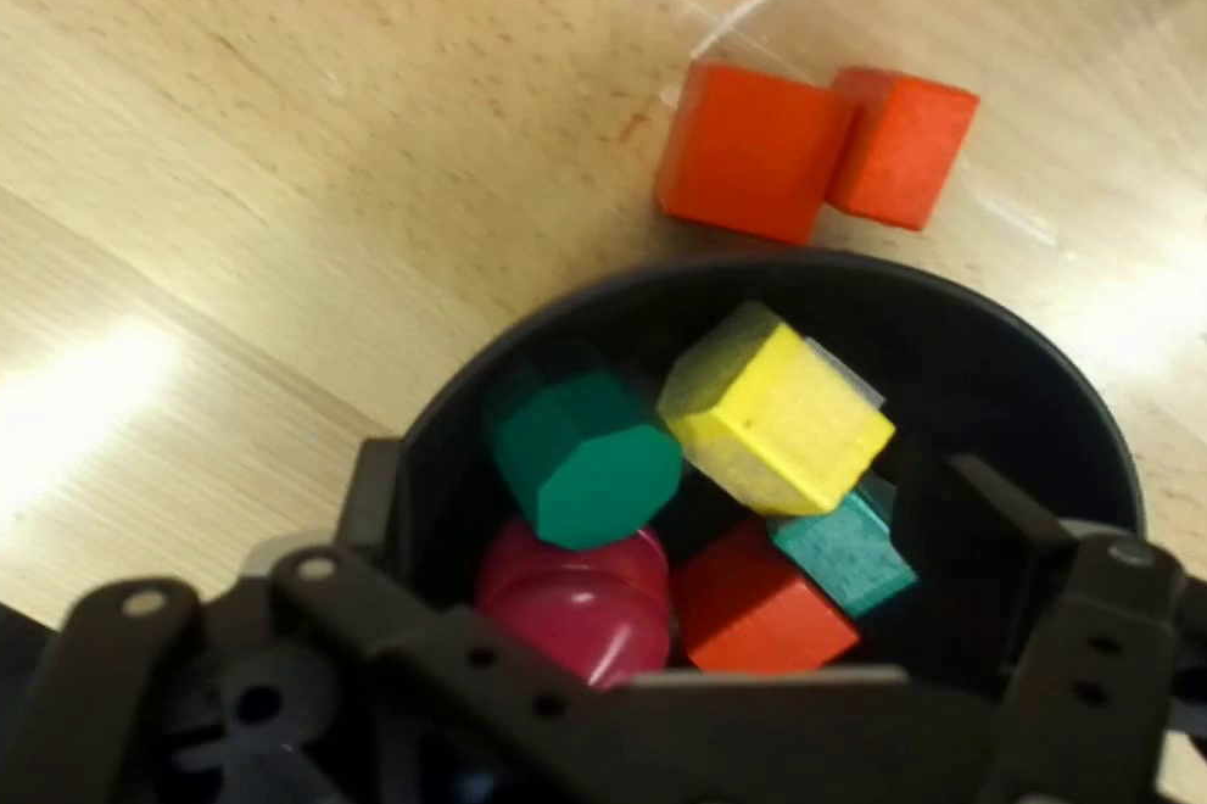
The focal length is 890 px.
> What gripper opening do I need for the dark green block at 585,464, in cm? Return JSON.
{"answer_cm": 3.8}
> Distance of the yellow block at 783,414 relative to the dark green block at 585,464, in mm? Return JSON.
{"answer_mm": 47}
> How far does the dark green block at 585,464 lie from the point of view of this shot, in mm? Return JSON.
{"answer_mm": 201}
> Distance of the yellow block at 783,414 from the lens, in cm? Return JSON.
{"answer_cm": 20.4}
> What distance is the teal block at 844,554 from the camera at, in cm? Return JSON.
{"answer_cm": 22.8}
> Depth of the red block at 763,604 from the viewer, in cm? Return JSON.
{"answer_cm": 23.4}
